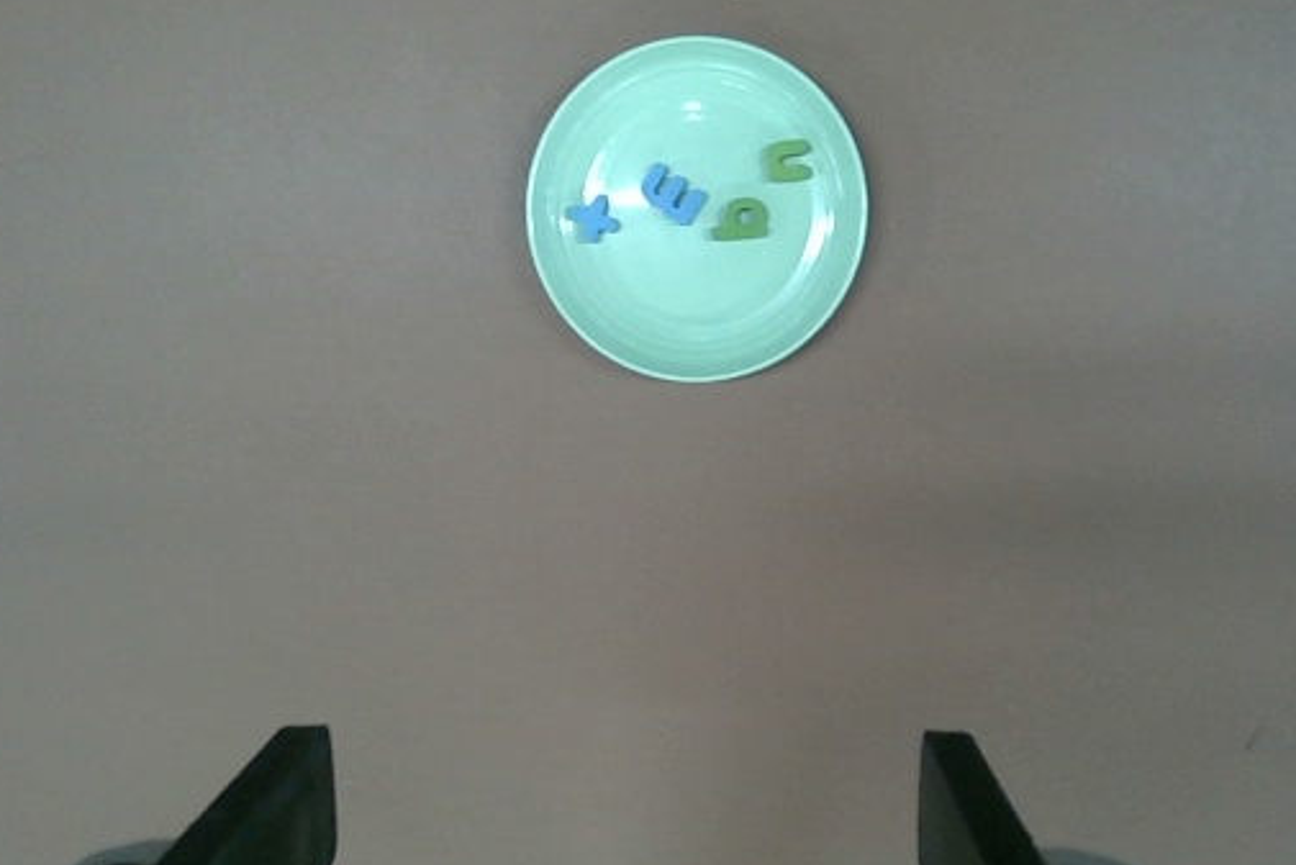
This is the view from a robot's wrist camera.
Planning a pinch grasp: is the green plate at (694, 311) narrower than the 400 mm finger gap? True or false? true
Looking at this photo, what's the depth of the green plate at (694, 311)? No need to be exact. 613 mm
